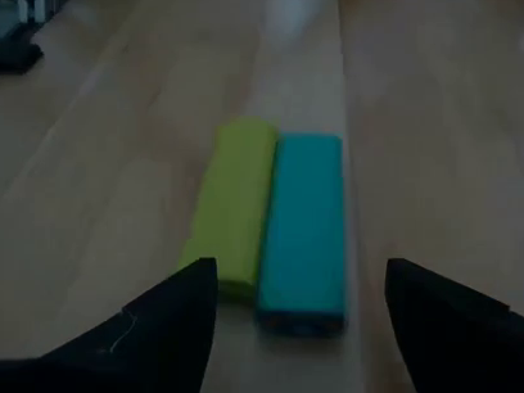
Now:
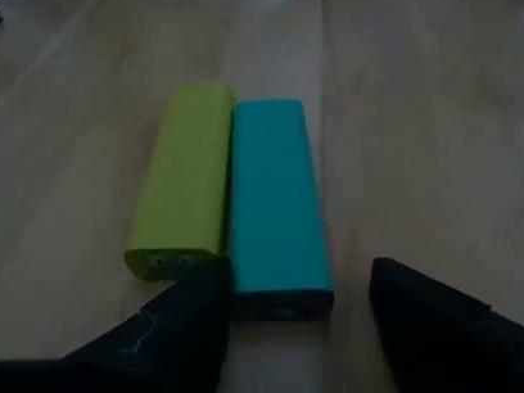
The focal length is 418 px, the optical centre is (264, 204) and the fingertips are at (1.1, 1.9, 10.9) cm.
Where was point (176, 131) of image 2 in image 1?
[226, 163]
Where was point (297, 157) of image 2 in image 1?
[336, 186]
